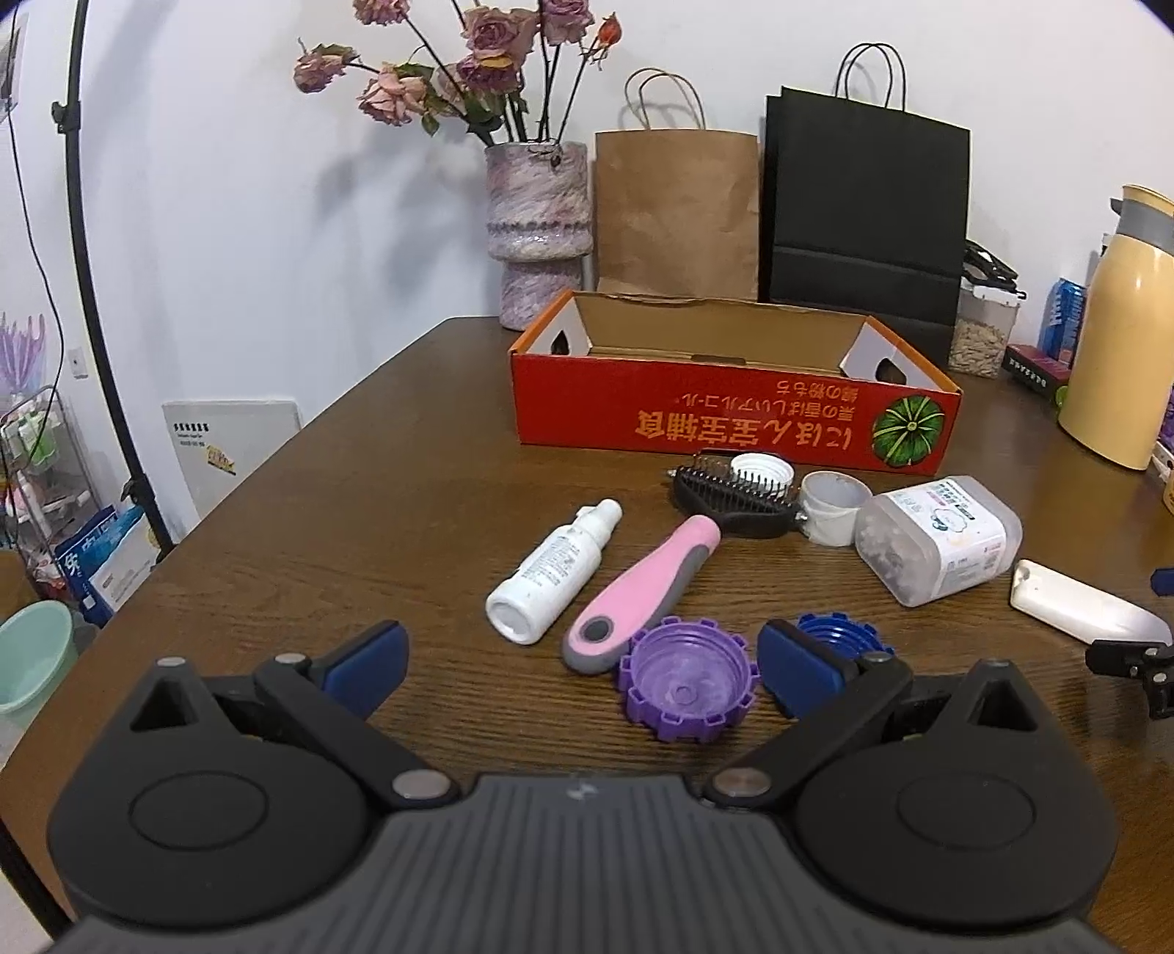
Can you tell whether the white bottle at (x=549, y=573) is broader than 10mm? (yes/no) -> Yes.
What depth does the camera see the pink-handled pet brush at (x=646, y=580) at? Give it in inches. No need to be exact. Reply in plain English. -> The pink-handled pet brush at (x=646, y=580) appears at a camera distance of 9in.
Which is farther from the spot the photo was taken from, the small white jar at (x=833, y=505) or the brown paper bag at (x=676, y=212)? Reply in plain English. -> In this photo, of the small white jar at (x=833, y=505) and the brown paper bag at (x=676, y=212), the more distant one is the brown paper bag.
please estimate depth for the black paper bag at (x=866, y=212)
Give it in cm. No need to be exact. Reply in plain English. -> The range from the camera to the black paper bag at (x=866, y=212) is 52cm.
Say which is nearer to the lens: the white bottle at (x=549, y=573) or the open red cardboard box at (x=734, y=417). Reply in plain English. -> Looking at the white bottle at (x=549, y=573) and the open red cardboard box at (x=734, y=417), what sits nearer the lens is the white bottle.
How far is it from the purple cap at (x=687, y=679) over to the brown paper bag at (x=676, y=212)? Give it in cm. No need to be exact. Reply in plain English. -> As the crow flies, the purple cap at (x=687, y=679) to the brown paper bag at (x=676, y=212) is 58cm.
